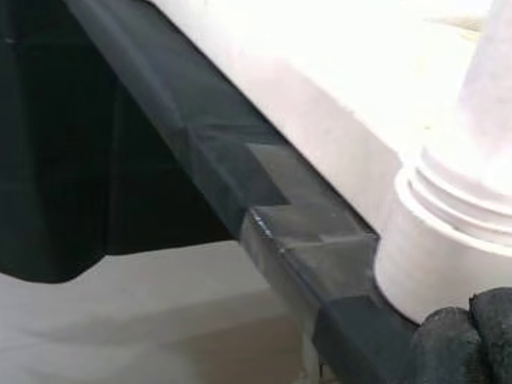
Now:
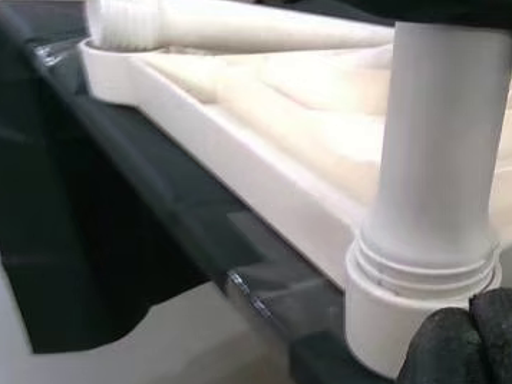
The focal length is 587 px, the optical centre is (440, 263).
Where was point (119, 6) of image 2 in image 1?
out of view
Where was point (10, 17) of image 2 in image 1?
out of view
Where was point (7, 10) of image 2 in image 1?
out of view
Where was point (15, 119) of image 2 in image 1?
out of view
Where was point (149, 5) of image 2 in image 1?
out of view
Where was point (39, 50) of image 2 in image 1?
out of view
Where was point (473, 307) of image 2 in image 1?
on the gripper
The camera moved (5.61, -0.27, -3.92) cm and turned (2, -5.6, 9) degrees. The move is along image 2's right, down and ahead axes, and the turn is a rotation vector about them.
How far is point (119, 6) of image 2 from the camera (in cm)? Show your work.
Same point in image 1: out of view, so can't triangulate
Estimated depth ~ 37.1 cm
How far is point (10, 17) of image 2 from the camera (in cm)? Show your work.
Same point in image 1: out of view, so can't triangulate
Estimated depth ~ 56.5 cm
